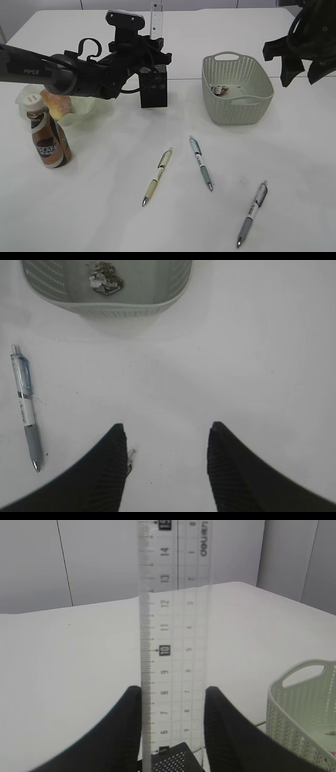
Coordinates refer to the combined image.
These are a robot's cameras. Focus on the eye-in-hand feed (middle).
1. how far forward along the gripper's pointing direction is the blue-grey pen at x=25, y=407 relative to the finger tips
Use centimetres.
Estimated 16.1 cm.
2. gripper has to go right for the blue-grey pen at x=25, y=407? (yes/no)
no
